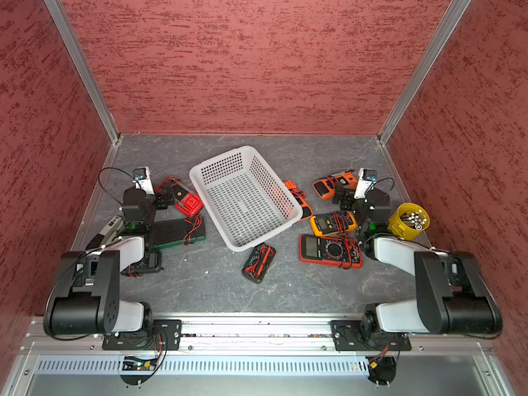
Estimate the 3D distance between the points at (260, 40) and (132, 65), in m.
0.464
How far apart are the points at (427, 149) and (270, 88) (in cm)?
60.2
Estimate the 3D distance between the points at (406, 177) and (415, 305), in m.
0.730
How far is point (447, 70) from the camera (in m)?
0.901
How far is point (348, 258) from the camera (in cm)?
85.2
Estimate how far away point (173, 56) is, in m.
0.980
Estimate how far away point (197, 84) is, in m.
1.071
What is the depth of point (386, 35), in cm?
91.7
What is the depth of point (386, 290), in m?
0.835
